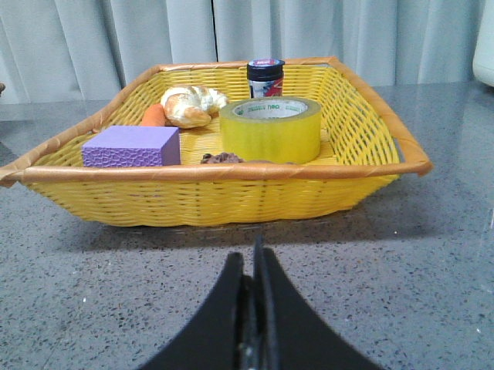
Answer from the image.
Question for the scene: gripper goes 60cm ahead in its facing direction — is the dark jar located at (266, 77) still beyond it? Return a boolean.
False

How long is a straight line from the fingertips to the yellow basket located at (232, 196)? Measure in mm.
150mm

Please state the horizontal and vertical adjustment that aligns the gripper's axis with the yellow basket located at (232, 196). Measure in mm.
Left 12mm / down 36mm

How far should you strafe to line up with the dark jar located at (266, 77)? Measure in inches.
Right 0.9in

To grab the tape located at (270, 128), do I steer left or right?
Right

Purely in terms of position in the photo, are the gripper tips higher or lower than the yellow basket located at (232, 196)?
Lower

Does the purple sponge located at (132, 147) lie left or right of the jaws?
Left

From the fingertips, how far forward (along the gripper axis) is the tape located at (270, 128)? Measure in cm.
26.1cm

